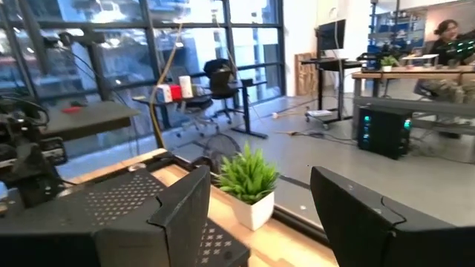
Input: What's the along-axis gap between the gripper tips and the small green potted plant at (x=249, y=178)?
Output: 11.7 inches.
